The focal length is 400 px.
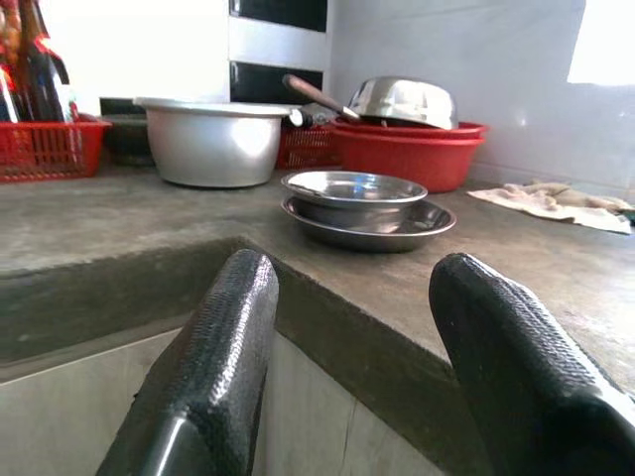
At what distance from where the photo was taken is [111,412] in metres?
0.402

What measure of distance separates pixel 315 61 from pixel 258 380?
1118 mm

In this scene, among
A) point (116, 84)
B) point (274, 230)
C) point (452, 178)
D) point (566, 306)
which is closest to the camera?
point (566, 306)

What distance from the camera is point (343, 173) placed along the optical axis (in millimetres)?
529

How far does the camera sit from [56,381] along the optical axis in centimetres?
35.7

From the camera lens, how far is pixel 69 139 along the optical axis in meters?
0.600

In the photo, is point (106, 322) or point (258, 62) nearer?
point (106, 322)

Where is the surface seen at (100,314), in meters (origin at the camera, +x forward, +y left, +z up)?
(0.362, 0.196, -0.073)

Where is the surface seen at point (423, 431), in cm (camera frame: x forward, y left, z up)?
(26.1, -6.8, -12.9)

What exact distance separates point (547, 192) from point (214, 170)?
21.78 inches

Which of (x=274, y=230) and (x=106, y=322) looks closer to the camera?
(x=106, y=322)

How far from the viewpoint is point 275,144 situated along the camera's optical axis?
2.118 feet

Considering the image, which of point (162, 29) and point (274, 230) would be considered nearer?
point (274, 230)

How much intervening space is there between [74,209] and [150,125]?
0.595ft

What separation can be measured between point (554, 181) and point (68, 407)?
0.776 meters

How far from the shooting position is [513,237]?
0.476 metres

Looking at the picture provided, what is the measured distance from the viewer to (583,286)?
1.159ft

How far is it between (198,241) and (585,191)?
0.637 m

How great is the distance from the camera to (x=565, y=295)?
335 millimetres

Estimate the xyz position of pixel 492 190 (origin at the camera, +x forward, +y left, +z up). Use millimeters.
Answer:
(697, -302, 74)

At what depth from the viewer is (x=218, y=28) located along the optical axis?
2.972 feet

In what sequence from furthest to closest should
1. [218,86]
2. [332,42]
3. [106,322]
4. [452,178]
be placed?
[332,42] > [218,86] > [452,178] > [106,322]

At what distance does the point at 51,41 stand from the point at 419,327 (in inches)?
25.93
